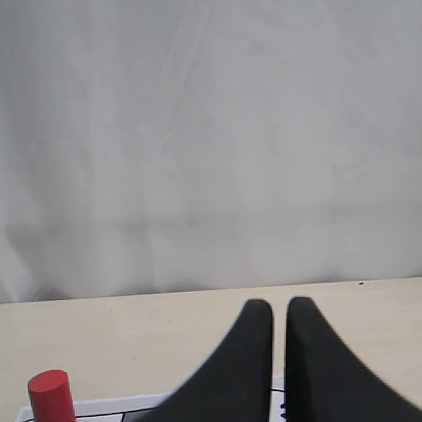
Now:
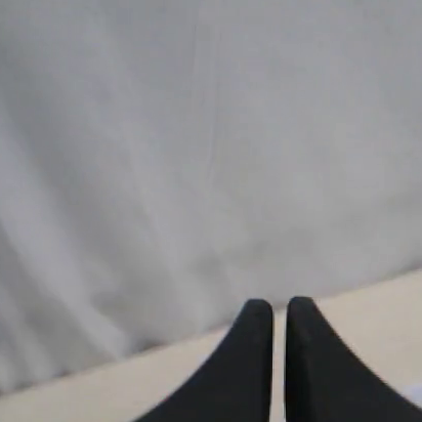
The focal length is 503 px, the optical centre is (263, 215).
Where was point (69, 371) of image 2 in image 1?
out of view
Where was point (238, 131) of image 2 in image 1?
[200, 103]
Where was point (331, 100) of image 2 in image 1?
[294, 100]
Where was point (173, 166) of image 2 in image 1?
[128, 119]
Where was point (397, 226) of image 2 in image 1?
[324, 235]
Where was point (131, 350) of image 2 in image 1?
[32, 295]
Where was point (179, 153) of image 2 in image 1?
[138, 107]
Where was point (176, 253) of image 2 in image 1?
[107, 206]
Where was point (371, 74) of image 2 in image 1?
[336, 86]
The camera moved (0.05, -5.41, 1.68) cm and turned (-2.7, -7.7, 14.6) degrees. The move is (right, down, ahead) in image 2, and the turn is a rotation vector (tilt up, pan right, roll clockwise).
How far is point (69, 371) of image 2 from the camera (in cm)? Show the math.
Match in image 1: out of view, so can't triangulate
Depth ≈ 76.7 cm
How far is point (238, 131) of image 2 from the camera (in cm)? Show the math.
Match in image 1: (200, 103)
Lens distortion: small
Corrected for the turn = (200, 103) rotated by (2.7, 7.7, -14.6) degrees = (238, 91)
Disparity in y = 91 − 131 = -40 px
Pixels from centre = 91 − 215 = -124 px
Depth = (focal length × move down − pixels from centre × move ahead) / disparity = (503 × (-5.41) − (-124) × 1.68) / (-40) = (-2721.23 − (-208.32)) / (-40) = -2512.91 / (-40) = 62.8 cm
